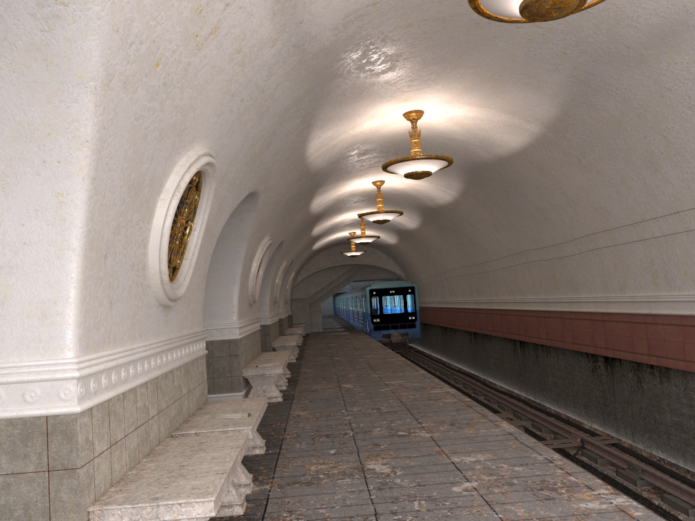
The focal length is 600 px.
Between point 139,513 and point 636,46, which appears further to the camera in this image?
point 636,46

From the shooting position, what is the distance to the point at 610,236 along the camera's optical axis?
28.3 feet

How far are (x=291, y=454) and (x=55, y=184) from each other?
3.74 m

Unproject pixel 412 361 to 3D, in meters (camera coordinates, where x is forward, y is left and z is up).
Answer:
(23.48, -2.53, -3.93)

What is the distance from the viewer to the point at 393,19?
17.7 ft

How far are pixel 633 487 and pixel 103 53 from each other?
24.1 feet

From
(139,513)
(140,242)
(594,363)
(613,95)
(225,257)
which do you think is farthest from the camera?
(594,363)

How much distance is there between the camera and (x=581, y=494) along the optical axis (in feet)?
13.4

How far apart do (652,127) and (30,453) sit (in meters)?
6.43

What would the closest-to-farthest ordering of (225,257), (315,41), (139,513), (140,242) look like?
(139,513), (140,242), (315,41), (225,257)

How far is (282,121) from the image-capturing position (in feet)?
20.4

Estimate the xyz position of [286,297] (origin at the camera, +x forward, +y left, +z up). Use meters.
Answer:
(22.03, 2.25, -1.35)

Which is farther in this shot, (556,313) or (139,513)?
(556,313)

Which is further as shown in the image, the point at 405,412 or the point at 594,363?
the point at 594,363

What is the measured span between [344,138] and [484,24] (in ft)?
11.0

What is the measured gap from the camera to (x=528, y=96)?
740 centimetres

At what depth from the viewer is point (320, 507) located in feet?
13.7

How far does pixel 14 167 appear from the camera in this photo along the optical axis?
278 cm

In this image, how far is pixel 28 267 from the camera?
113 inches

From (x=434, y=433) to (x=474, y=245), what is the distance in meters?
9.40

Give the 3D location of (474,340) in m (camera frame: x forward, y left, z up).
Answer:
(17.48, -3.70, -2.32)

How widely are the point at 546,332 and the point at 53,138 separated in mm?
10534

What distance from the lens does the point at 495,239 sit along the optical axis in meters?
13.4
